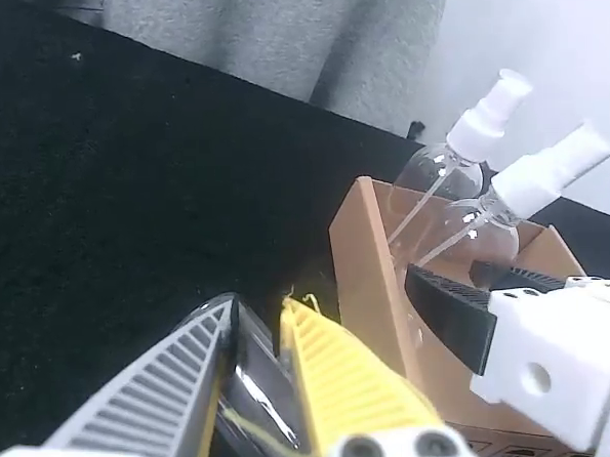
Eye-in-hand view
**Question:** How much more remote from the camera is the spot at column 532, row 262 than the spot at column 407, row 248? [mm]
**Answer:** 58 mm

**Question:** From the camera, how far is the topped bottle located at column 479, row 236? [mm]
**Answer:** 216 mm

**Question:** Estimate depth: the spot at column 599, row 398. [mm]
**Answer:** 133 mm

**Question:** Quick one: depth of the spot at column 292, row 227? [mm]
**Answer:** 308 mm

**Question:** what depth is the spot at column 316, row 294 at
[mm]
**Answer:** 278 mm

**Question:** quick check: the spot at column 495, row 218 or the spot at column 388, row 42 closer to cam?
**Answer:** the spot at column 495, row 218

